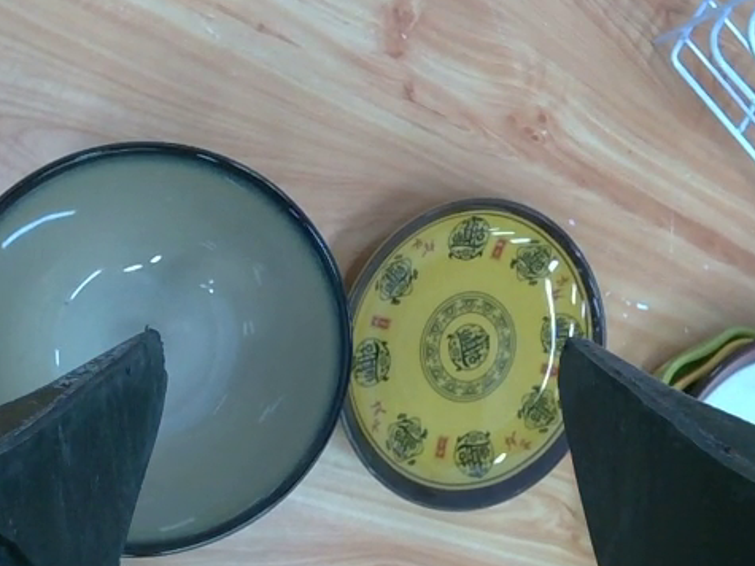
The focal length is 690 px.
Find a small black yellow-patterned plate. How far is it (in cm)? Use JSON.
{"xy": [476, 293], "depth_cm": 34.0}
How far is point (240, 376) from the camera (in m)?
0.247
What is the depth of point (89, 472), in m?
0.106
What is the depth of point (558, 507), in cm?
38.0
